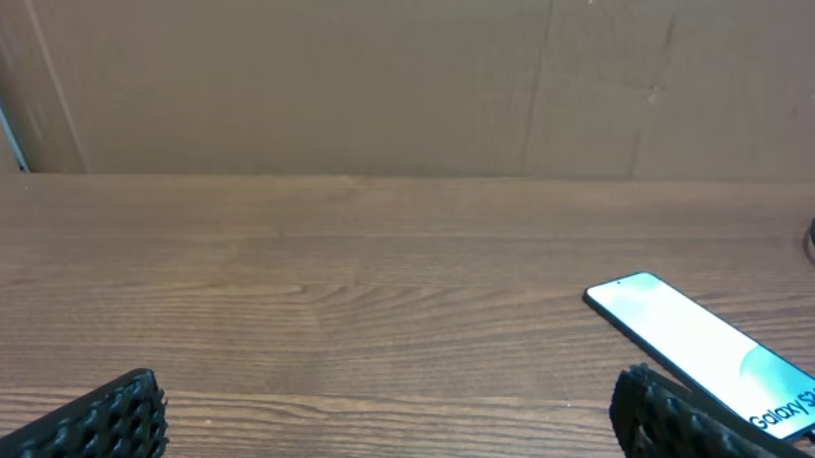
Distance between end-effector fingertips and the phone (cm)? 32.7 centimeters
